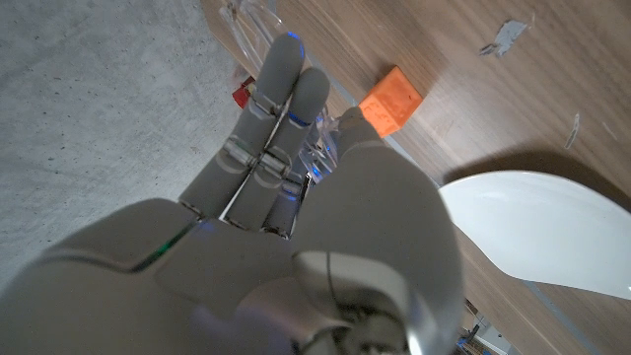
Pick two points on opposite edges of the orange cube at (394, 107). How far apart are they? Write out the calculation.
True span ≈ 5.8 cm
Edge pixels: (374, 86), (406, 120)
Apparent span = √((406 - 374)² + (120 - 86)²) = 47 px
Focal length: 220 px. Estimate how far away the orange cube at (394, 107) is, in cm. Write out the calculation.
Distance from the camera = focal length · true span / apparent span = 220 · 5.8 / 47 = 27.1 cm
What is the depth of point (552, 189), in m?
0.23
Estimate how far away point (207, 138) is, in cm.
108.8
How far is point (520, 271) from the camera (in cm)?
36.0
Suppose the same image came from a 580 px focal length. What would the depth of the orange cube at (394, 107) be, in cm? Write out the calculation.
Distance from the camera = focal length · true span / apparent span = 580 · 5.8 / 47 = 71.6 cm
